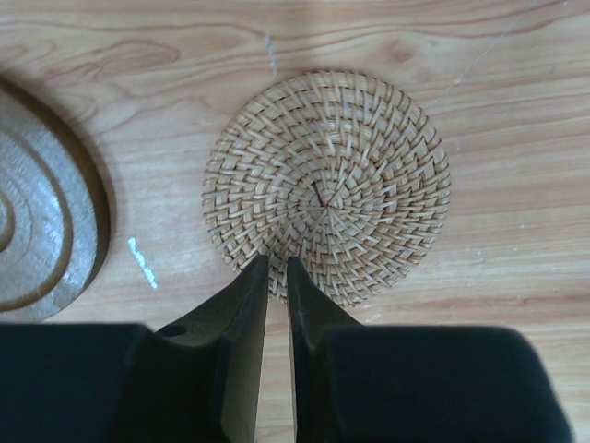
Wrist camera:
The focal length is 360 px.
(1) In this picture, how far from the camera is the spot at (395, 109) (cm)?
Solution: 13cm.
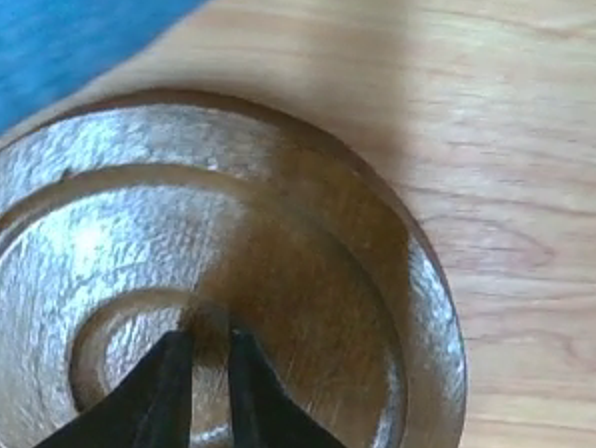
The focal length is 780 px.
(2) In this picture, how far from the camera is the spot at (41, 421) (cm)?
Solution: 15cm.
